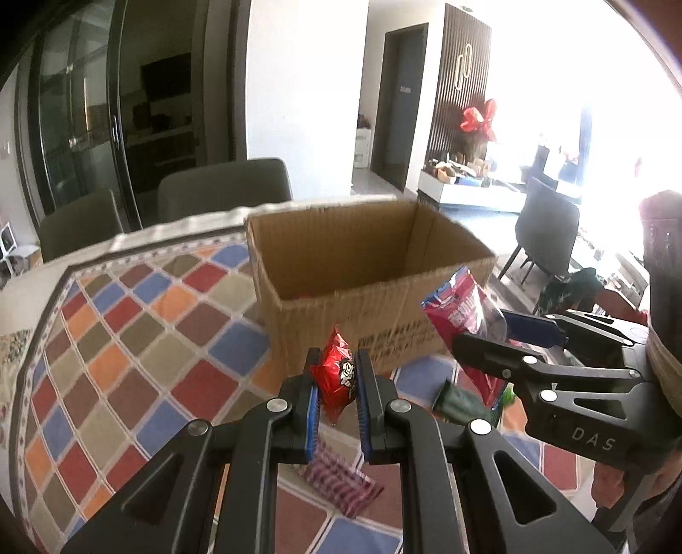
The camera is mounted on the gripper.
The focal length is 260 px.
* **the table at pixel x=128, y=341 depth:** 11.3 in
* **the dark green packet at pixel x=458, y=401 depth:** 10.1 in
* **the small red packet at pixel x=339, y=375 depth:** 3.8 in
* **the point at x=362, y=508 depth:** 6.9 in
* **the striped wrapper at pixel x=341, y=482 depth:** 7.6 in
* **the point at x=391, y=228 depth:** 13.3 in
